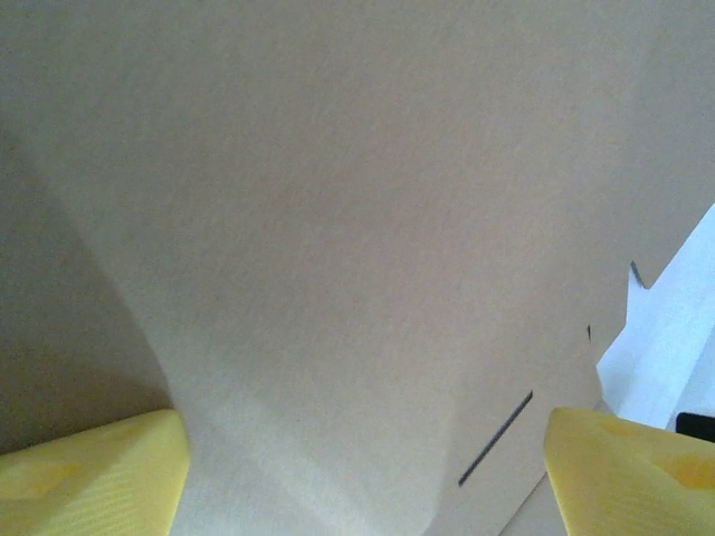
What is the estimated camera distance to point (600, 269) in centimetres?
22.5

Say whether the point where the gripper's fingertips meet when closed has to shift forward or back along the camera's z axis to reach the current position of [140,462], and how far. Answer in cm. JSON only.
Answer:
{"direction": "back", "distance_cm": 1.7}

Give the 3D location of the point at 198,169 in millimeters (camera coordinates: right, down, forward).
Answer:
(-29, -18, 80)

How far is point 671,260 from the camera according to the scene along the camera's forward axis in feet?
1.009

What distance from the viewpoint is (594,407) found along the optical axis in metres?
0.300

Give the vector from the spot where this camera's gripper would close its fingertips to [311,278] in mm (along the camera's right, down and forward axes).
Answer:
(-13, -32, 12)

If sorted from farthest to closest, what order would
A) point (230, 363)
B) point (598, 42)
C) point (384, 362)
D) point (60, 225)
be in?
point (598, 42) → point (384, 362) → point (230, 363) → point (60, 225)

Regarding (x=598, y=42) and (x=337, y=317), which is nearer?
(x=337, y=317)

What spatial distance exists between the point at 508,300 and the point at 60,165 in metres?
0.152

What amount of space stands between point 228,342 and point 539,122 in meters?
0.122

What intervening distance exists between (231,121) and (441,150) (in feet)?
0.200

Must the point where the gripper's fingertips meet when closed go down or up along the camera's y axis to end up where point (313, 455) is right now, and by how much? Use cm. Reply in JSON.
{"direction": "down", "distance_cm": 2.0}

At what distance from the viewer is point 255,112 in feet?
0.275

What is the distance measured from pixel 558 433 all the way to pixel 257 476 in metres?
0.075

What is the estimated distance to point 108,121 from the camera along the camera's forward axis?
0.069 metres

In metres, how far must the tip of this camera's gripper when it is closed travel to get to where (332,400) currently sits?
0.032

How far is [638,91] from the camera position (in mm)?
189

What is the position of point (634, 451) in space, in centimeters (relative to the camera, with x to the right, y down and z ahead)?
(4.4, 3.0, 7.0)

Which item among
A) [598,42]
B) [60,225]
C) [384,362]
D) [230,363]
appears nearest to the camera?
[60,225]

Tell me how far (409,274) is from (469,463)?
118mm

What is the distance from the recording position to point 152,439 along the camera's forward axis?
0.265ft

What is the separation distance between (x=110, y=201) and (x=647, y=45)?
0.690ft

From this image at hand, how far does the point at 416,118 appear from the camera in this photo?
0.363 ft

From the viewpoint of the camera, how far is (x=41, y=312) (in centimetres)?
7.2

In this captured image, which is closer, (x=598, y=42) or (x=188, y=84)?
(x=188, y=84)

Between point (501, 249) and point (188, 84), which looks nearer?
point (188, 84)

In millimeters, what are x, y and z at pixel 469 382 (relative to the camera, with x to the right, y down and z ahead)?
(44, 45, 173)
